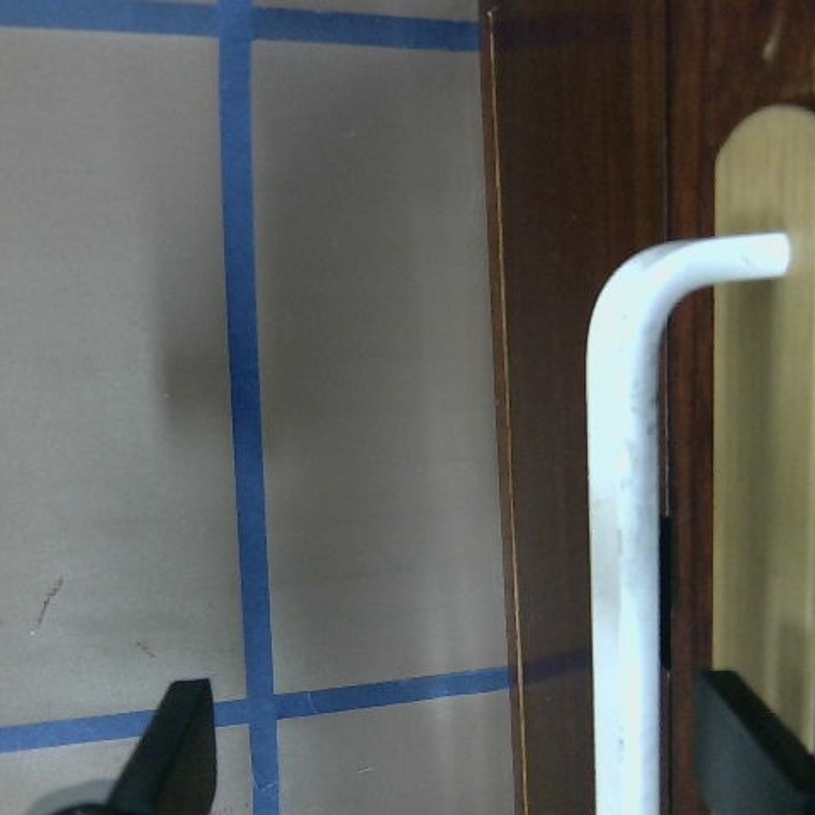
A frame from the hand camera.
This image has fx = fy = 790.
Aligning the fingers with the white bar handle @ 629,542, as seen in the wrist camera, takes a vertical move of 3.7 centimeters up.
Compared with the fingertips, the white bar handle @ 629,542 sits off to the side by 3.0 centimeters to the right.
